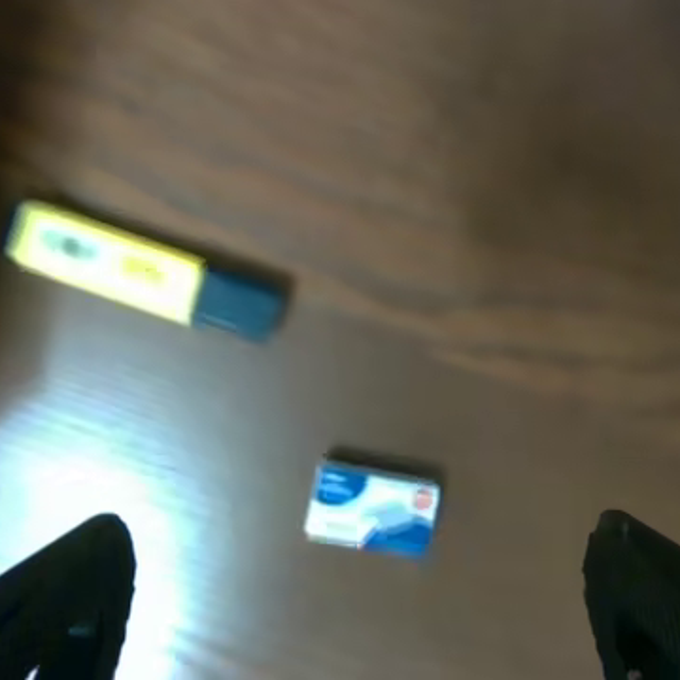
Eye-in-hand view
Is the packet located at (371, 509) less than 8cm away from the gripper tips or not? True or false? False.
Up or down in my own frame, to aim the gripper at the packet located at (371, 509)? Down.
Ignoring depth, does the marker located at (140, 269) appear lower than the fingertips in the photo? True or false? False.
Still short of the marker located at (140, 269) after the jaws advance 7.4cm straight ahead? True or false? True.
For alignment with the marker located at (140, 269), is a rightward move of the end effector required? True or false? False.
